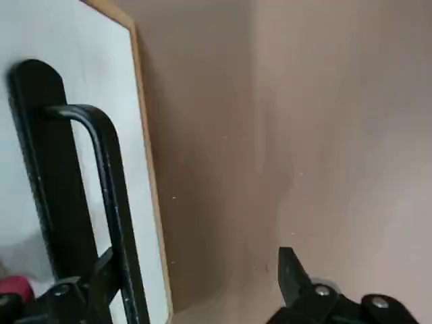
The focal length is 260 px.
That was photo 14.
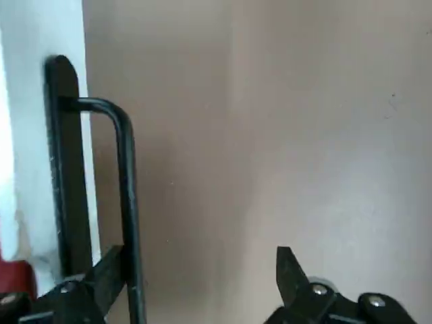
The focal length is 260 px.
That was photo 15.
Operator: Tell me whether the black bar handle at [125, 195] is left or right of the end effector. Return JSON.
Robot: {"value": "left"}
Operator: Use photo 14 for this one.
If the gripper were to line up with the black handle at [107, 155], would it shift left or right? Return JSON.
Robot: {"value": "left"}
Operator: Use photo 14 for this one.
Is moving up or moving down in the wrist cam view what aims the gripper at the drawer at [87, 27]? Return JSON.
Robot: {"value": "up"}
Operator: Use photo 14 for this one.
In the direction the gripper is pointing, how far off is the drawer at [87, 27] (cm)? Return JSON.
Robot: {"value_cm": 3.9}
